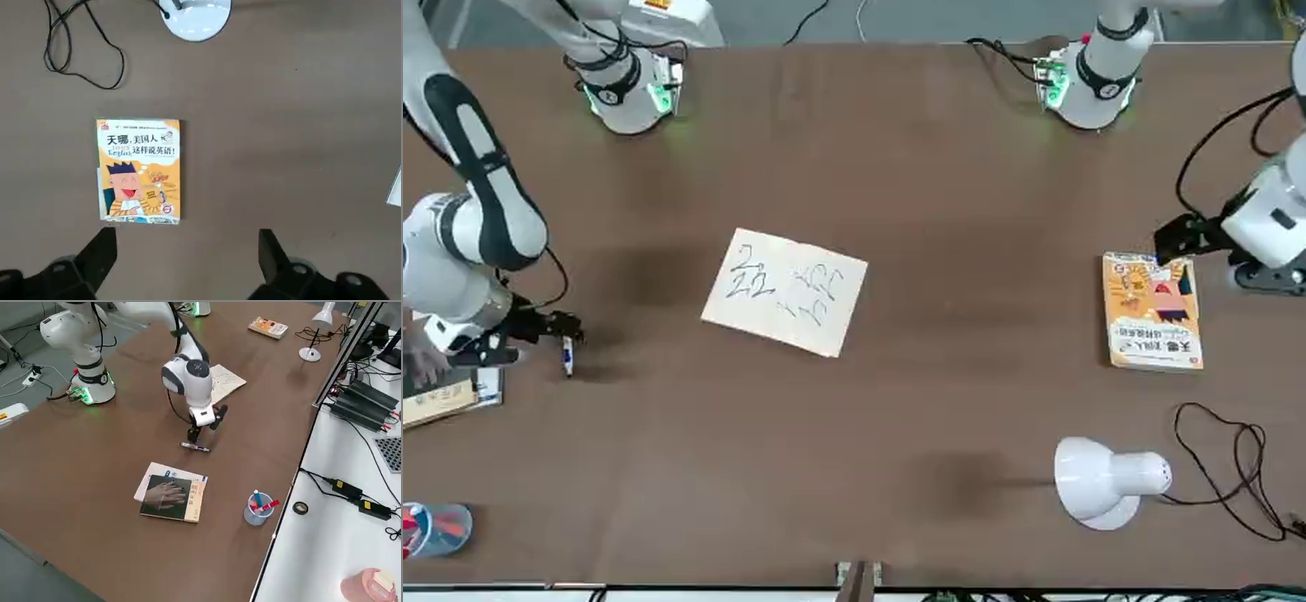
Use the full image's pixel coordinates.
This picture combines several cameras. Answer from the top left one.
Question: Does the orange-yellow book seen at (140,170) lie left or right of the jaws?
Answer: Left

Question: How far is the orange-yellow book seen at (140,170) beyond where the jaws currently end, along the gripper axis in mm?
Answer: 371 millimeters

